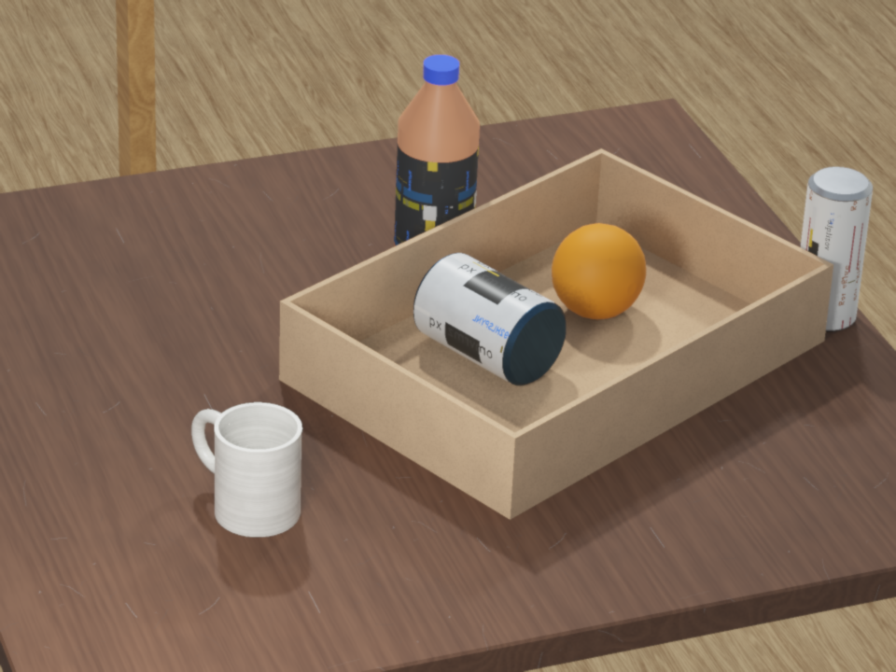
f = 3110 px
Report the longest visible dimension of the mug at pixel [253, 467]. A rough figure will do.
0.1 meters

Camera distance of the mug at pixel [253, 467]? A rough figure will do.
2.3 meters

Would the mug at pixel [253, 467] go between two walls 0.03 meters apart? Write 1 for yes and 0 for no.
0

